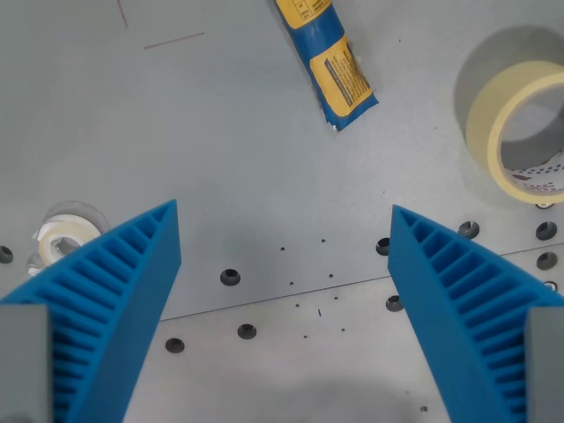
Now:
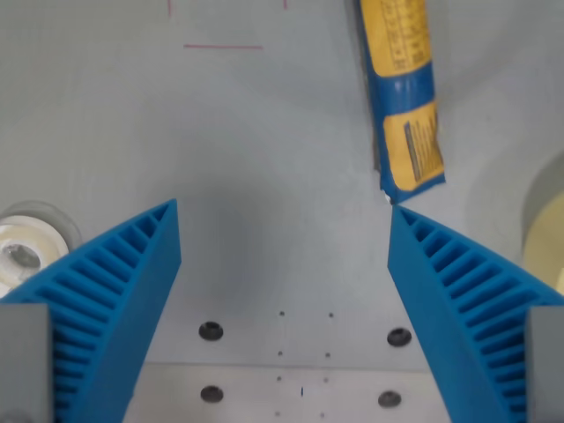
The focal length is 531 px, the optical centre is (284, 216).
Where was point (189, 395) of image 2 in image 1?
[228, 336]
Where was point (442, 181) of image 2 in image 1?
[375, 101]
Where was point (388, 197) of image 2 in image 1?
[334, 127]
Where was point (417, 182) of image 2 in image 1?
[351, 107]
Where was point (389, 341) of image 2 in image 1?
[378, 252]
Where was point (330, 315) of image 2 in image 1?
[322, 240]
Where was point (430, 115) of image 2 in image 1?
[343, 48]
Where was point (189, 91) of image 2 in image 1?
[157, 82]
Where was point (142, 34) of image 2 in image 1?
[110, 47]
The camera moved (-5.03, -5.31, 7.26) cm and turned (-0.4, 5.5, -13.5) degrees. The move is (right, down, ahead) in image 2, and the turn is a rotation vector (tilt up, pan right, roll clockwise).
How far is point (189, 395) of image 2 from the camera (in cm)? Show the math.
Match in image 1: (228, 336)
Lens distortion: small
Corrected for the turn = (228, 336) rotated by (0.4, -5.5, 13.5) degrees = (150, 312)
Parallax in y = 312 − 395 = -83 px
Pixels from centre = 312 − 216 = 96 px
Depth = (focal length × move down − pixels from centre × move ahead) / parallax = (531 × (-5.31) − 96 × 7.26) / (-83) = (-2819.61 − 696.96) / (-83) = -3516.57 / (-83) = 42.4 cm
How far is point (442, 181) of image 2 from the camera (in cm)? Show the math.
Match in image 1: (375, 101)
Lens distortion: small
Corrected for the turn = (375, 101) rotated by (0.4, -5.5, 13.5) degrees = (348, 117)
Parallax in x = 348 − 442 = -94 px
Pixels from centre = 348 − 284 = 64 px
Depth = (focal length × move right − pixels from centre × move ahead) / parallax = (531 × (-5.03) − 64 × 7.26) / (-94) = (-2670.93 − 464.64) / (-94) = -3135.57 / (-94) = 33.4 cm
